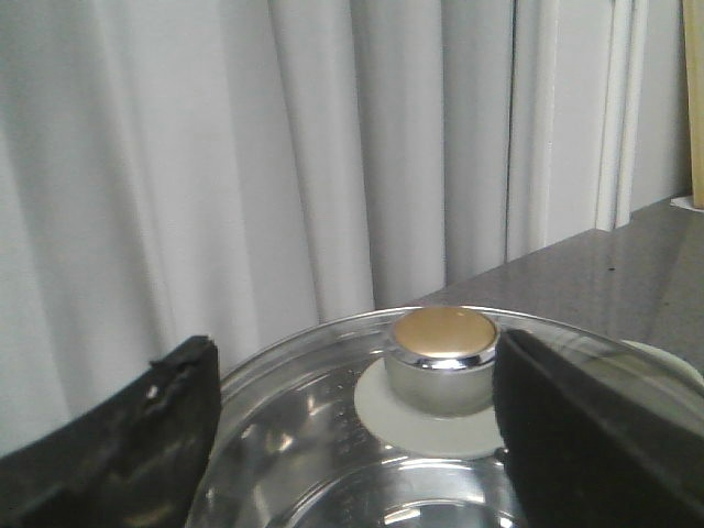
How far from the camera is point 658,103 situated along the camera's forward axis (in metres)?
0.873

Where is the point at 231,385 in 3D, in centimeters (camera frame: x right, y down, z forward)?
(-6.1, 7.3, 27.6)

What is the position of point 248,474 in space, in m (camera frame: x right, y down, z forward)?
(-0.050, 0.110, 0.259)

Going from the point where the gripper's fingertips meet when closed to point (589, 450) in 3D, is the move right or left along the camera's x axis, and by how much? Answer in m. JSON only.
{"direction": "right", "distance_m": 0.033}

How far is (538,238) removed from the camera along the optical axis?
2.567 feet

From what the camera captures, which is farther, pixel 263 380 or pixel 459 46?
pixel 459 46

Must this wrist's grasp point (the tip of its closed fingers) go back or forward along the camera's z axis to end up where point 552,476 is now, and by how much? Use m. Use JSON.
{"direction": "back", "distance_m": 0.031}

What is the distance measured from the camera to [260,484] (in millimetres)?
265

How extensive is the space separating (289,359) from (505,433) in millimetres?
212

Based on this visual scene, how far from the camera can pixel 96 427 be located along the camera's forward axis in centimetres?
7.1

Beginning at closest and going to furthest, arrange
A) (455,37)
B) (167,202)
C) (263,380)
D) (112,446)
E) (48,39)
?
(112,446)
(263,380)
(48,39)
(167,202)
(455,37)

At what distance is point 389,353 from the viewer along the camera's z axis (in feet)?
0.638

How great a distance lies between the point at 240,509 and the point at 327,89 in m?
0.393

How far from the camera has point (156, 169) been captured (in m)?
0.463

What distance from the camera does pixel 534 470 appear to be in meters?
0.091

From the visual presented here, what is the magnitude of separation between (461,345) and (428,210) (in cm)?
47.3

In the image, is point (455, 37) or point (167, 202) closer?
point (167, 202)

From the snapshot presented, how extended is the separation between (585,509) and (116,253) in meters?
0.467

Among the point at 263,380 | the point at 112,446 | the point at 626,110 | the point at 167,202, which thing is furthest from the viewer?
the point at 626,110

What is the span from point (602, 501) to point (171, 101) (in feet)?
1.441

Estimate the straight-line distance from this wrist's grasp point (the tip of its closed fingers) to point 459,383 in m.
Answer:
0.078

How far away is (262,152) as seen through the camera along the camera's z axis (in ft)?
1.605

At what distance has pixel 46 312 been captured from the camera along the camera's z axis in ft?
1.442

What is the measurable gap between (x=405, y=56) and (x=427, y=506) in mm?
463

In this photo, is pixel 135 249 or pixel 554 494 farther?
pixel 135 249

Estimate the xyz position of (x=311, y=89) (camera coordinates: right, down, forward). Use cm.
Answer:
(-3.9, -14.8, 52.6)

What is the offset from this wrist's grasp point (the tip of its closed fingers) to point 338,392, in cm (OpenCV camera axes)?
(-0.8, 5.4, 19.9)
